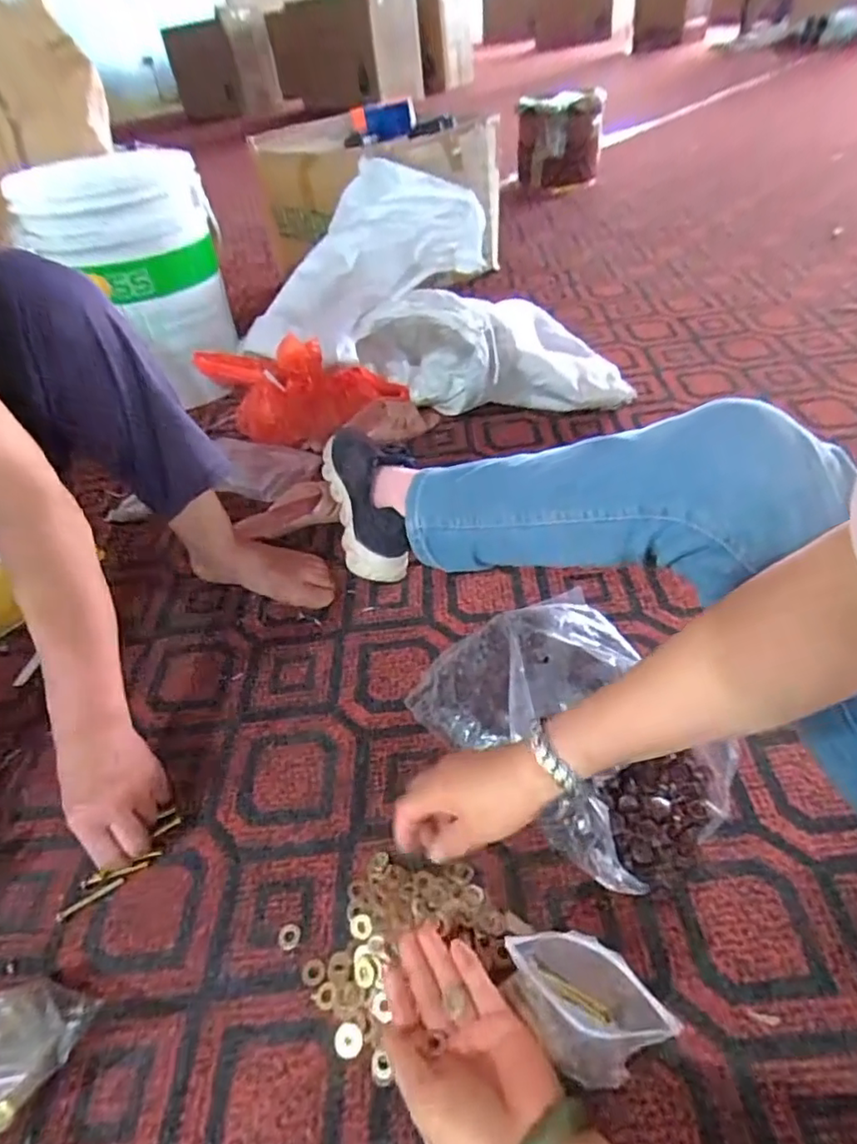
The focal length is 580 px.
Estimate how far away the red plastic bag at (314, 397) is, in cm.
98.7
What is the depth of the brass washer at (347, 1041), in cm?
40.5
